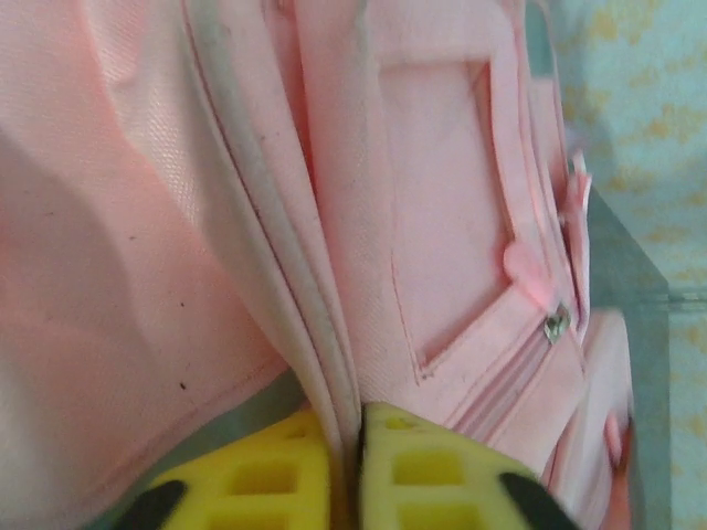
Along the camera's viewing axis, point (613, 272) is 54.5 cm out.
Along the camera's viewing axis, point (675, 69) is 36.9 cm out.
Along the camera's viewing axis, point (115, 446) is 7.8 cm out.
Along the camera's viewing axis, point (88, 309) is 7.8 cm out.
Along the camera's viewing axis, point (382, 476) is 6.4 cm out.
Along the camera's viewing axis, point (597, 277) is 50.3 cm out.
